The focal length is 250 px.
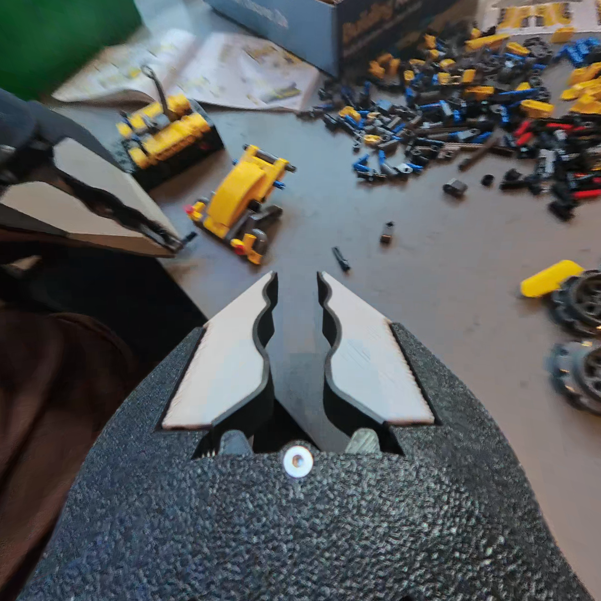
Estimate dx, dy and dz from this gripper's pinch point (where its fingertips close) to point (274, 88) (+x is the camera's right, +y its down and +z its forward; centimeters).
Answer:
(-3.0, -22.7, 13.3)

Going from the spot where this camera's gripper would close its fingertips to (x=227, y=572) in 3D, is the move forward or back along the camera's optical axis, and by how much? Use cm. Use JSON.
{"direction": "back", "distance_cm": 11.4}

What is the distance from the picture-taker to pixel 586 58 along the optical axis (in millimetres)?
223

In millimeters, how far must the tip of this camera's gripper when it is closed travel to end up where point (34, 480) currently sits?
233

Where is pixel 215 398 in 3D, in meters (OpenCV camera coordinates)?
(-0.023, 0.026, 0.068)

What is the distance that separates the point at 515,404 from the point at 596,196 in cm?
16.0

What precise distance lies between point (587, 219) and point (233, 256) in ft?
0.84

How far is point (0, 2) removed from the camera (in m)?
0.30

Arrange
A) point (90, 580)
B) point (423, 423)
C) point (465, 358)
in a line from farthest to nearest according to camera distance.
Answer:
point (465, 358)
point (423, 423)
point (90, 580)

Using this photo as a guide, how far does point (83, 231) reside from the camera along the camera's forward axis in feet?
0.57

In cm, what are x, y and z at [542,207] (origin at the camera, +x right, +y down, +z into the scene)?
(17.5, -6.7, 18.2)

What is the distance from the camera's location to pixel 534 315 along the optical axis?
15.6cm

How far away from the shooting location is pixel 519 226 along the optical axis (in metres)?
0.18

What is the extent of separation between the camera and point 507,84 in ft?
0.74

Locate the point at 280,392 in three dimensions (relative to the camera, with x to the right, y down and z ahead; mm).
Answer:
(-13, 60, 163)

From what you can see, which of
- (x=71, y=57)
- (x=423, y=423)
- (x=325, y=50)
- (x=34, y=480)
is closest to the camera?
(x=423, y=423)

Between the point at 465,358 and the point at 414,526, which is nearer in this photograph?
the point at 414,526

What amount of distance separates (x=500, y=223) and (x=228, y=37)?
39.6 centimetres

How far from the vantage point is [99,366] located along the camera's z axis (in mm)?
259

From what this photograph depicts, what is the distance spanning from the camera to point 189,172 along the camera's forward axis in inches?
10.13

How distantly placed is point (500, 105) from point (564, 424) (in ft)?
0.83

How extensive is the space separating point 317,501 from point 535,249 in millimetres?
213

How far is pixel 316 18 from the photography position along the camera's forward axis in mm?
245

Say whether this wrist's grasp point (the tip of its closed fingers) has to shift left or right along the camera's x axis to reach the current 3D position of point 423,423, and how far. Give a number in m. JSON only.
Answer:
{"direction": "right", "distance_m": 0.031}

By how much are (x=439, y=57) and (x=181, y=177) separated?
284mm

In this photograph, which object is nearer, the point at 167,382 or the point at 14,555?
the point at 167,382

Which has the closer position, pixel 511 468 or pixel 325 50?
pixel 511 468
